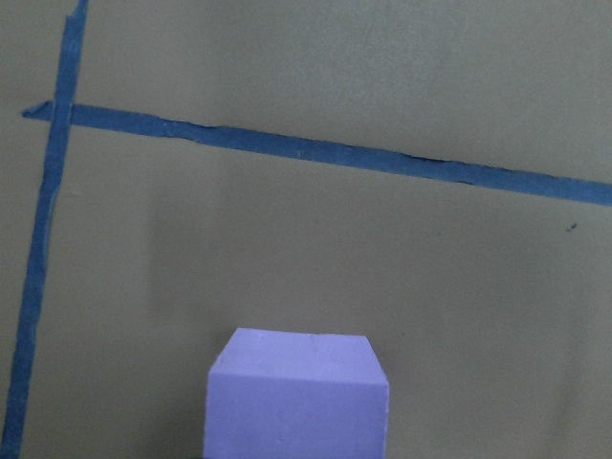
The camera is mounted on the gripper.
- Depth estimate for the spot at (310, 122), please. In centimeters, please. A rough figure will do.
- 21 centimeters.
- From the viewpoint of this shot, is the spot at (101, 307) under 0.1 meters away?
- No.
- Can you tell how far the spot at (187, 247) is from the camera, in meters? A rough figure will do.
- 0.21 meters.
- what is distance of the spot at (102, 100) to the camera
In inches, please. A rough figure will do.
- 8 inches.
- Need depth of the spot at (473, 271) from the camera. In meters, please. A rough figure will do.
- 0.21 meters.
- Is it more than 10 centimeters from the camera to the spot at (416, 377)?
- Yes.
